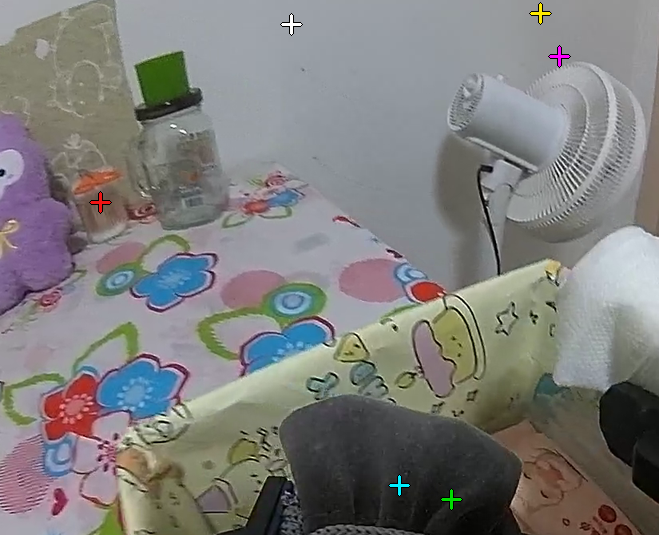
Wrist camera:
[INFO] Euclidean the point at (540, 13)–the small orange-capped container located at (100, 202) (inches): 30.0
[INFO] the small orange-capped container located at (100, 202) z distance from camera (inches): 20.2
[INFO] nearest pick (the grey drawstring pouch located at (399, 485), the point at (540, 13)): grey drawstring pouch located at (399, 485)
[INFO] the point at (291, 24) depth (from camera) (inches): 23.7
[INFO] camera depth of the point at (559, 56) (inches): 31.5
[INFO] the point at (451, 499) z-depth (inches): 3.4
